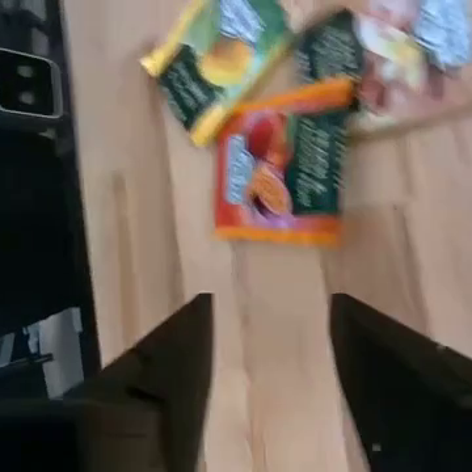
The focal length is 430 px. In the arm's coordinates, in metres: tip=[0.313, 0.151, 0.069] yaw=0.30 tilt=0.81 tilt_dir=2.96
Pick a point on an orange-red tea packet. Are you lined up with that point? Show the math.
Orange-red tea packet: pixel (285, 131)
Where the gripper would land if lowered straight down: (394, 284)
Error right in the image ≈ -0.042 m
Error up in the image ≈ 0.062 m
Image right, in the arm's axes = (cos(yaw), sin(yaw)) = (cos(0.30), sin(0.30)) = (0.955, 0.296)
Image up, in the arm's axes = (-sin(yaw), cos(yaw)) = (-0.296, 0.955)
Move = error right × image right + error up × image up = -0.042 × (0.955, 0.296) + 0.062 × (-0.296, 0.955) = (-0.058, 0.047) m
New position = tip + move = (0.313, 0.151) + (-0.058, 0.047) = (0.255, 0.198) m
Length of the move = √((-0.058)² + 0.047²) = 0.075 m
Lined up (within 0.02 m)? 0.075 ≥ 0.02, so no
